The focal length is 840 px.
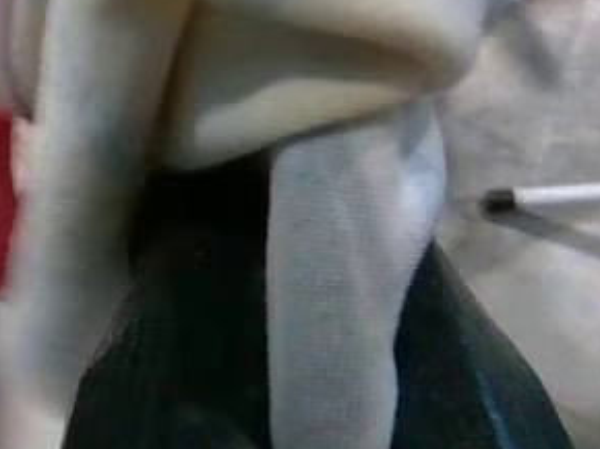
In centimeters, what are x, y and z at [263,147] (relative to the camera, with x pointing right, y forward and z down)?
(-0.3, 6.4, -0.6)

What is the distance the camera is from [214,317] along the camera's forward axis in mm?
62

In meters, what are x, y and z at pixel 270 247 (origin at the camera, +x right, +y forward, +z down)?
(-0.002, 0.062, 0.002)

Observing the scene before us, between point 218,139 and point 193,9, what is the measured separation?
0.010m

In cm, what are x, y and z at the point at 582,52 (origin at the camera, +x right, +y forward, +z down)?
(36.6, 112.1, -22.6)

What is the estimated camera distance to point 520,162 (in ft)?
3.421

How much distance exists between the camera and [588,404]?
99.5cm

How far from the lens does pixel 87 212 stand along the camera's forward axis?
76 millimetres

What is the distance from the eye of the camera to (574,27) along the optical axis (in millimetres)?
1126

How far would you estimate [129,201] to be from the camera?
0.075 metres

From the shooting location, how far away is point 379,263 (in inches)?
2.41

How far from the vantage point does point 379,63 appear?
0.061 meters

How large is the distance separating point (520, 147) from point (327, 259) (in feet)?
3.374

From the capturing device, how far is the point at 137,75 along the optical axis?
0.216ft
